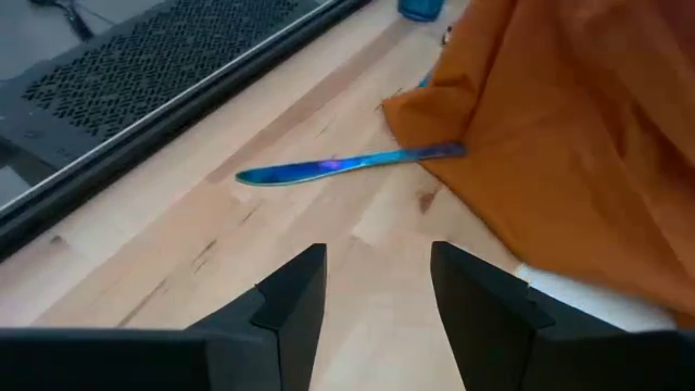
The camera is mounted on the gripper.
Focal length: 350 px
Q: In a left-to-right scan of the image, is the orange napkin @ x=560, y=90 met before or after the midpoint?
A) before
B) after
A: B) after
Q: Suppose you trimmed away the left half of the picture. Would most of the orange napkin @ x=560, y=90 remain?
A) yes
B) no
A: A) yes
